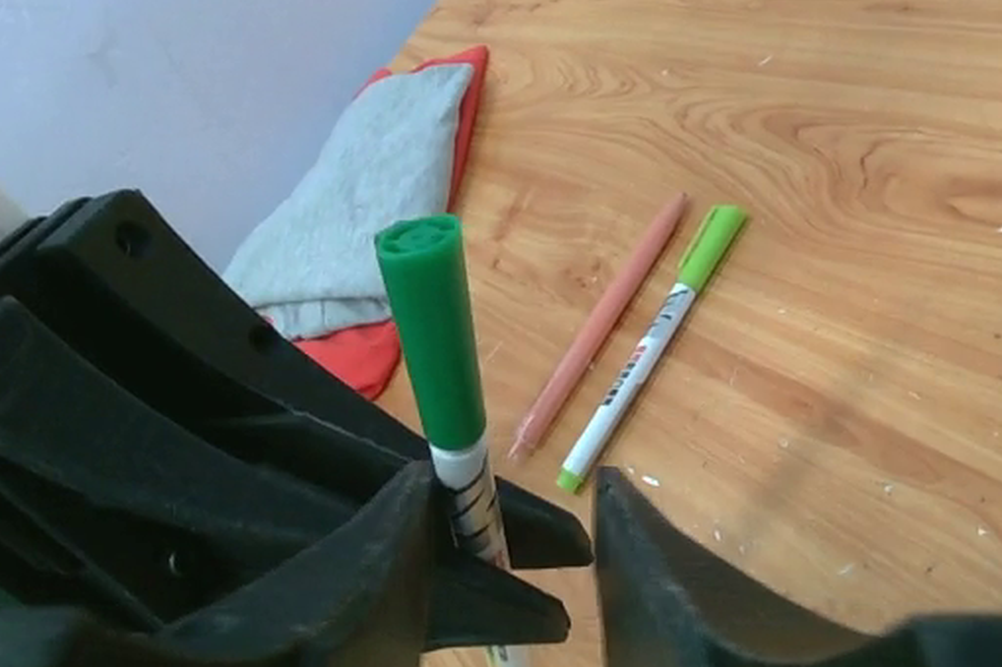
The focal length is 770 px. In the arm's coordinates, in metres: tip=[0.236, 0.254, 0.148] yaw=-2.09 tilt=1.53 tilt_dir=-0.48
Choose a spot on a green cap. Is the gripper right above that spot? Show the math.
Green cap: at (418, 252)
Going straight down, the gripper lands at: (526, 506)
Gap right in the picture ≈ 0.032 m (as if seen from straight overhead; perspective puts the point's pixel left of the landing spot)
Gap up in the picture ≈ -0.001 m
Picture right, in the arm's axes = (cos(yaw), sin(yaw)) = (cos(-2.09), sin(-2.09)) = (-0.496, -0.868)
Picture up, in the arm's axes = (-sin(yaw), cos(yaw)) = (0.868, -0.496)
Move = gap right × picture right + gap up × picture up = 0.032 × (-0.496, -0.868) + (-0.001) × (0.868, -0.496) = (-0.017, -0.027) m
New position = tip + move = (0.236, 0.254) + (-0.017, -0.027) = (0.219, 0.227) m
Distance to move = √((-0.017)² + (-0.027)²) = 0.032 m
Lined up (within 0.02 m)? 0.032 ≥ 0.02, so no
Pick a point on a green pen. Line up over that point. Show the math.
Green pen: at (719, 229)
Going straight down, the gripper lands at: (526, 506)
Gap right in the picture ≈ 0.019 m
Gap up in the picture ≈ 0.174 m
Picture right, in the arm's axes = (cos(yaw), sin(yaw)) = (cos(-2.09), sin(-2.09)) = (-0.496, -0.868)
Picture up, in the arm's axes = (-sin(yaw), cos(yaw)) = (0.868, -0.496)
Move = gap right × picture right + gap up × picture up = 0.019 × (-0.496, -0.868) + 0.174 × (0.868, -0.496) = (0.142, -0.103) m
New position = tip + move = (0.236, 0.254) + (0.142, -0.103) = (0.378, 0.151) m
Distance to move = √(0.142² + (-0.103)²) = 0.175 m
Lined up to begin with (within 0.02 m)? 0.175 ≥ 0.02, so no
